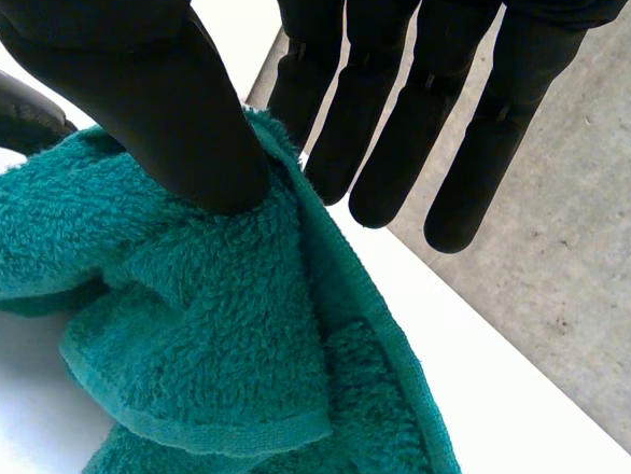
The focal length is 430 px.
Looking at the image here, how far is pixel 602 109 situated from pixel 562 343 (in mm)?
332

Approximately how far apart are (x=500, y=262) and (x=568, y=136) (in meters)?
0.206

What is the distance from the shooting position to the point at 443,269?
718 mm

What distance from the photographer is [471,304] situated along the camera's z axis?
68.8 cm

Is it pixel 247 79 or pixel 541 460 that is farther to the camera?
pixel 247 79

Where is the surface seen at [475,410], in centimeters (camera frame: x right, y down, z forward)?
(16.9, 18.4, 44.4)

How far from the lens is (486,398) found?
476 mm

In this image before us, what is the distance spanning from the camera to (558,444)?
0.479m

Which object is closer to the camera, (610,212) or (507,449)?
(507,449)

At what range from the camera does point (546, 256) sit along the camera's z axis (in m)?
0.618

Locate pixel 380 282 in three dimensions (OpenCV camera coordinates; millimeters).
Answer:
(88, 62, 572)

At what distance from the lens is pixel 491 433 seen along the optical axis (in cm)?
42.5

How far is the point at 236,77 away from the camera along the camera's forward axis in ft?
3.019

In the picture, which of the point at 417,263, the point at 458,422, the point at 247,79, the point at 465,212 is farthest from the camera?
the point at 247,79

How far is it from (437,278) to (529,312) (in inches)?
5.79

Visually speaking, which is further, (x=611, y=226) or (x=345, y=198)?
(x=345, y=198)

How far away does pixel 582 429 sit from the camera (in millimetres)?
543

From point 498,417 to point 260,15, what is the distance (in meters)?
0.824

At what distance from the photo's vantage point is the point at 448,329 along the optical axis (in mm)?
572

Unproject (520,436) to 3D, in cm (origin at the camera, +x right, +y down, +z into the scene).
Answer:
(22.0, 21.4, 44.8)

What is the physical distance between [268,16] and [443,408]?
2.648 ft

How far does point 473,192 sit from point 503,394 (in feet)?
1.538

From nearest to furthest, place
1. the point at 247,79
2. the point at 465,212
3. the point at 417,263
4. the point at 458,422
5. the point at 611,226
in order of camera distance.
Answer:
1. the point at 465,212
2. the point at 458,422
3. the point at 611,226
4. the point at 417,263
5. the point at 247,79
